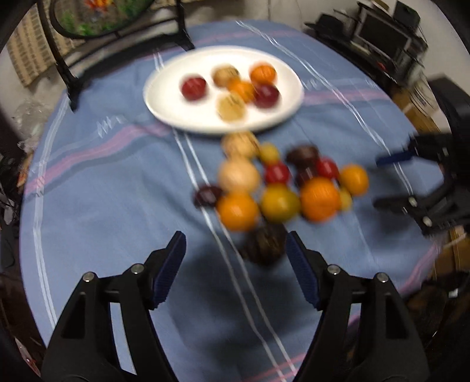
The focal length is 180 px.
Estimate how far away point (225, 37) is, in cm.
38.8
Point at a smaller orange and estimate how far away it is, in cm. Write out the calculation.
Position in the image: (238, 211)
Edges: (217, 211), (259, 211)
Apparent size = 259 − 217 = 42 px
True size ≈ 3.9 cm
Depth = focal length × true size ÷ apparent size = 180 × 3.9 ÷ 42 = 16.7 cm
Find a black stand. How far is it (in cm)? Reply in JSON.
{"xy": [147, 44], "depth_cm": 32.4}
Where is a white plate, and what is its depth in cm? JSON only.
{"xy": [164, 98], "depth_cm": 25.1}
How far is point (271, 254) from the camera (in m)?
0.150
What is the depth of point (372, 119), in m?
0.264
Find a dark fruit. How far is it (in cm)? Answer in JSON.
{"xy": [193, 88], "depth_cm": 23.1}
